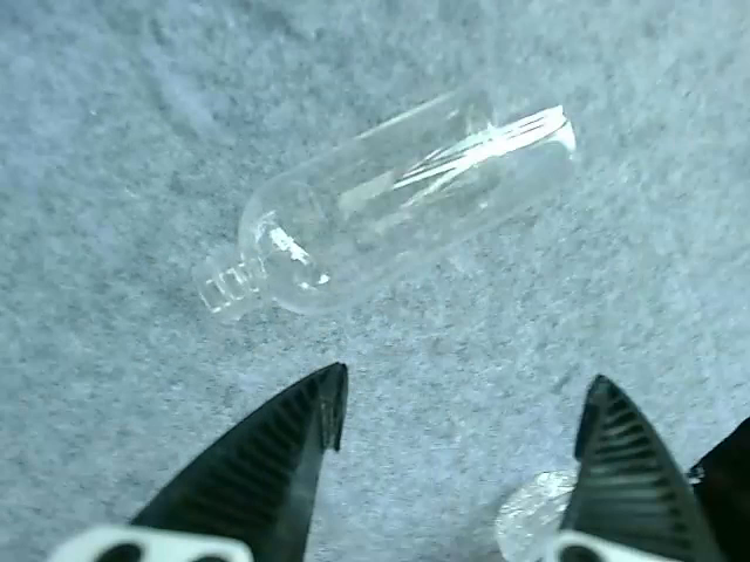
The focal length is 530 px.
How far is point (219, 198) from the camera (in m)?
0.153
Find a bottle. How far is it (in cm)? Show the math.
Pixel: (345, 221)
Endpoints: (200, 297), (565, 114)
Size in the image = √((565 - 200)² + (297 - 114)²) = 408 px
True size ≈ 13.7 cm
Distance = focal length · true size / size in the image = 530 · 13.7 / 408 = 17.8 cm
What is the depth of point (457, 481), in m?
0.260
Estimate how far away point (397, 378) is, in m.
0.213
